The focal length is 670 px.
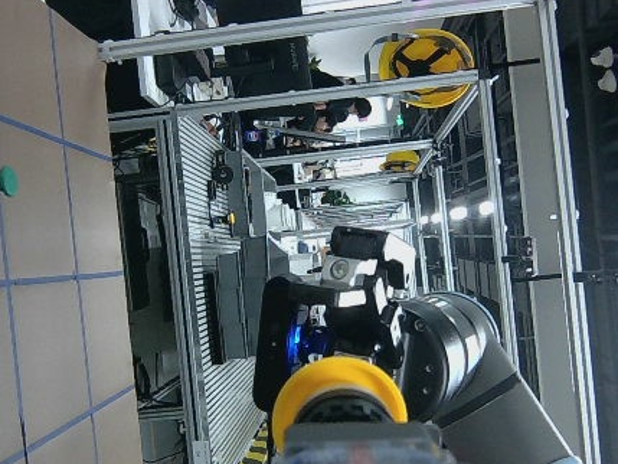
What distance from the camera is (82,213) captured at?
1214 millimetres

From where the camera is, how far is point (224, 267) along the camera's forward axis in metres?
2.062

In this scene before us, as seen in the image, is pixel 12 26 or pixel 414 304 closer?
pixel 414 304

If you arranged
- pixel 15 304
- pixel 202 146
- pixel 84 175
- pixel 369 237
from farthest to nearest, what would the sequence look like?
1. pixel 202 146
2. pixel 84 175
3. pixel 15 304
4. pixel 369 237

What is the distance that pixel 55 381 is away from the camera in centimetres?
104.1

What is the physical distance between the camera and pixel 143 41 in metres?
1.366

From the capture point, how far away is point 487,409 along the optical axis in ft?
1.489

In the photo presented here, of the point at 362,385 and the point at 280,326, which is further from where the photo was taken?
the point at 280,326

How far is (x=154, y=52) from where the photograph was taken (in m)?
1.371

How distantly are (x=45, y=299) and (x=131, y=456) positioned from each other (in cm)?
45.4

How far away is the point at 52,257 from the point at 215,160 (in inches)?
47.37

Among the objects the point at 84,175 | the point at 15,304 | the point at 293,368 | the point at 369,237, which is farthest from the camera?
the point at 84,175

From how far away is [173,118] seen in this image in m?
1.849

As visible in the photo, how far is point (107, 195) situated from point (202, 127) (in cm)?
82.8

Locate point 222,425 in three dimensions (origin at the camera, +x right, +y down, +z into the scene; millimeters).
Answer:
(-255, 572, 1943)

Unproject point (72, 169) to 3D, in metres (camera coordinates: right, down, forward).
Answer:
(-0.421, -0.112, 1.193)

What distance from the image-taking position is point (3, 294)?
91.8 cm

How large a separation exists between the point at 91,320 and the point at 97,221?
7.82 inches

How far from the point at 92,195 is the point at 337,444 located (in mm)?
1212

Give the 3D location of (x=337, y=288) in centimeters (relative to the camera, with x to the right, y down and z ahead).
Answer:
(1.3, 2.5, 29.5)

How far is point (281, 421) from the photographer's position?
185mm

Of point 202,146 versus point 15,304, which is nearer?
point 15,304

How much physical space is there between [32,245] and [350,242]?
839 millimetres
